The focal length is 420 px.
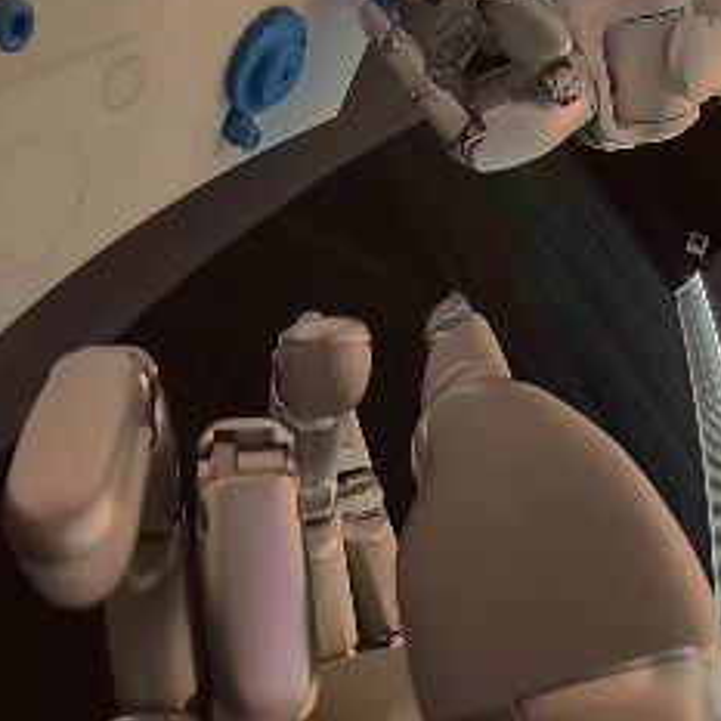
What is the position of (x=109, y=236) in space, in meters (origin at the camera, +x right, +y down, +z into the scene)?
(-0.153, -0.061, 0.227)

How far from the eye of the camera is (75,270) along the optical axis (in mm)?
222

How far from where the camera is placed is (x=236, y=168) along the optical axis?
33.6 centimetres

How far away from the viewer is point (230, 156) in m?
0.295

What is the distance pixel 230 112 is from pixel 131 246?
0.099m

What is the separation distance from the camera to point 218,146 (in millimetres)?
273

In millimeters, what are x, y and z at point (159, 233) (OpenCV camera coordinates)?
(-153, -77, 294)

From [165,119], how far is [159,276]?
0.141 meters

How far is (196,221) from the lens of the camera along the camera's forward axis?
33.3cm

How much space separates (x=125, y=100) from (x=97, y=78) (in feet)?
0.078

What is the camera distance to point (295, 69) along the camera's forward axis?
25.2 centimetres

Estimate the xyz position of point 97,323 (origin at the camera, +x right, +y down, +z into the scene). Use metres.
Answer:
(-0.193, -0.024, 0.275)

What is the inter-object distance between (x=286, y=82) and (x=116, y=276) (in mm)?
157

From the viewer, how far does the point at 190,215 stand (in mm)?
318

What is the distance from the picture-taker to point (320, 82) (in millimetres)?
339

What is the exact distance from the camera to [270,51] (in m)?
0.230
